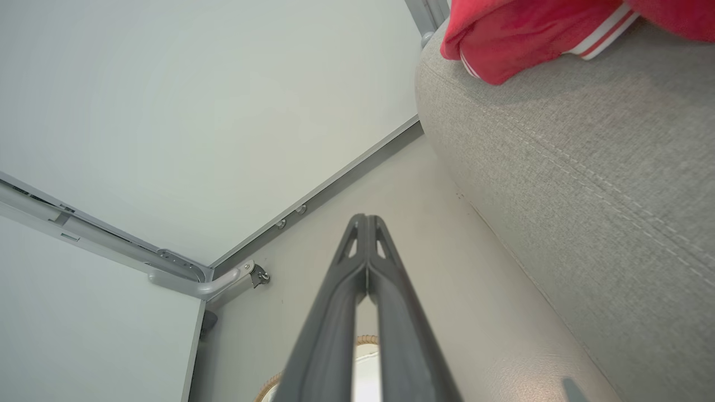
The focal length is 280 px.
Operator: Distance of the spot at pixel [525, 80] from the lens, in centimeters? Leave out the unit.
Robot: 22.1
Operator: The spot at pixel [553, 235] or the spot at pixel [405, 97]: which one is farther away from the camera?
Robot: spot at pixel [405, 97]
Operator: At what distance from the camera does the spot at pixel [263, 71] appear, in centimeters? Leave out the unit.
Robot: 58.9
